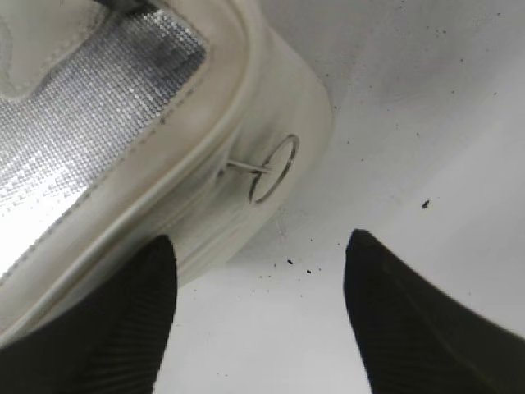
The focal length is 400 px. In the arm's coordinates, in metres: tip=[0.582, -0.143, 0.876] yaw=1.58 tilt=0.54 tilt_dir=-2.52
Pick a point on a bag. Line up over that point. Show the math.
Bag: pixel (163, 148)
Spot straight below the gripper: (316, 231)
Gap right in the image ≈ -0.016 m
Gap up in the image ≈ 0.033 m
Image right, in the arm's axes = (cos(yaw), sin(yaw)) = (cos(1.58), sin(1.58)) = (-0.009, 1.000)
Image up, in the arm's axes = (-sin(yaw), cos(yaw)) = (-1.000, -0.009)
Move = gap right * image right + gap up * image up = -0.016 * (-0.009, 1.000) + 0.033 * (-1.000, -0.009) = (-0.033, -0.016) m
New position = tip + move = (0.582, -0.143) + (-0.033, -0.016) = (0.549, -0.159) m
Length of the move = sqrt((-0.033)^2 + (-0.016)^2) = 0.037 m
Lined up before the move (within 0.02 m)? 0.037 >= 0.02, so no
